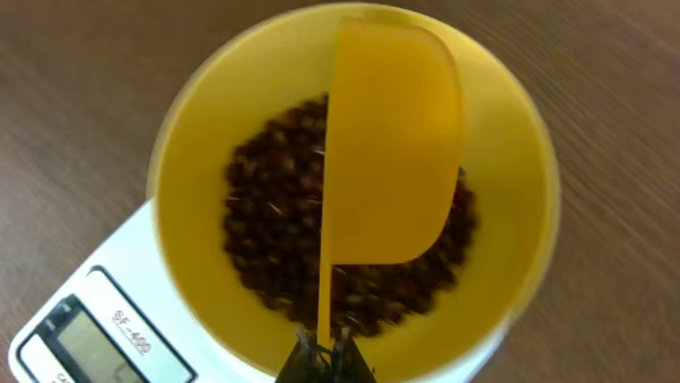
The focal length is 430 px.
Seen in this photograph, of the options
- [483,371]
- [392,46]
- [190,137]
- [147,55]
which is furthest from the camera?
[147,55]

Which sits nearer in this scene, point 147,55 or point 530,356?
point 530,356

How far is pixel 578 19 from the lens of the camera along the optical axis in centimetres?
23.8

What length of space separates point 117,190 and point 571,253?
22.8 centimetres

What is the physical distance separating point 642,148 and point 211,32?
0.779ft

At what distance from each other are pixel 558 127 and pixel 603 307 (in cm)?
9.0

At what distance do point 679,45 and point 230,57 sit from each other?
23.8cm

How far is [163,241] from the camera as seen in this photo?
0.450 feet

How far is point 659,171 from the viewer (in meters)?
0.213

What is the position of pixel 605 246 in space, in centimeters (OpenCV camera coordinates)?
(12.6, 2.6, 20.4)

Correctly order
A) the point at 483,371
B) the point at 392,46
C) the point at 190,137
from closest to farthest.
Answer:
the point at 392,46 → the point at 190,137 → the point at 483,371

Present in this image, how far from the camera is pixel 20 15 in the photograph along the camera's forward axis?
250mm

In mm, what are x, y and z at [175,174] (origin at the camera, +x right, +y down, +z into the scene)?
(-56, -6, 145)

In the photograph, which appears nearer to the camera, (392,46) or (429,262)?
(392,46)

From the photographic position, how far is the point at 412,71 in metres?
0.113

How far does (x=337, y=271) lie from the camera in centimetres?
15.9

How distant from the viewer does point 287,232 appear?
0.533 ft

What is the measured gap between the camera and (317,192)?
0.542 ft

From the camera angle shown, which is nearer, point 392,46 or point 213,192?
point 392,46

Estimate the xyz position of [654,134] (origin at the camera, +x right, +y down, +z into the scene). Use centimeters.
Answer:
(15.9, -2.9, 21.8)

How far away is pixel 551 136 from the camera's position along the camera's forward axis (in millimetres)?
220

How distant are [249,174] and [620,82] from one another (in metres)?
0.199
